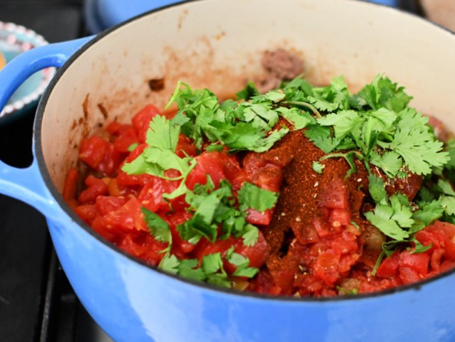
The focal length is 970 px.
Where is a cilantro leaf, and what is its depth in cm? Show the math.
Pixel: (392, 218)
Edge pixels: (368, 211), (409, 227)
Apparent size = sqrt((409 - 368)**2 + (227 - 211)**2) = 44 px
Actual size ~ 2.2 cm
Depth = focal length * actual size / apparent size = 970 * 2.2 / 44 = 48.5 cm
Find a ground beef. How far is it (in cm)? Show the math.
Pixel: (278, 68)
Edge pixels: (257, 86), (297, 56)
Apparent size = sqrt((297 - 257)**2 + (86 - 56)**2) = 50 px
Actual size ~ 3.2 cm
Depth = focal length * actual size / apparent size = 970 * 3.2 / 50 = 62.1 cm
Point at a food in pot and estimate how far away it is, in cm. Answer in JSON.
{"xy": [288, 190], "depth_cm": 48.5}
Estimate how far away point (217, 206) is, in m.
0.461
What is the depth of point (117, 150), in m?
0.559
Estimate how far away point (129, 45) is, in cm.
56.1
